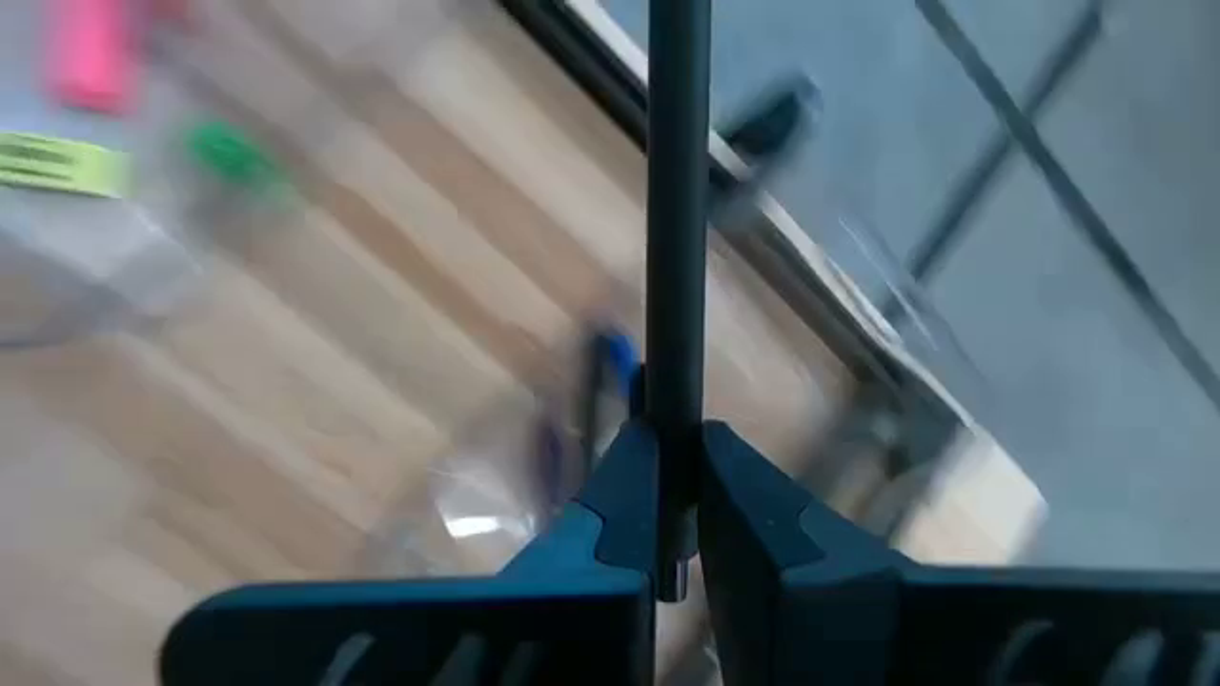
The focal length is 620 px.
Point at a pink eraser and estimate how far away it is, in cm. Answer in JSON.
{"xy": [90, 44], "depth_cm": 25.7}
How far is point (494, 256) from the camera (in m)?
0.320
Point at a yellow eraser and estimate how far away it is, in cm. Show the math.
Pixel: (44, 162)
Endpoints: (59, 190), (65, 139)
Size in pixels = √((65 − 59)² + (190 − 139)²) = 51 px
Real size ≈ 2.1 cm
Depth = focal length × real size / size in pixels = 620 × 2.1 / 51 = 25.5 cm
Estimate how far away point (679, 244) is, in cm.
9.8
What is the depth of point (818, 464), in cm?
38.4
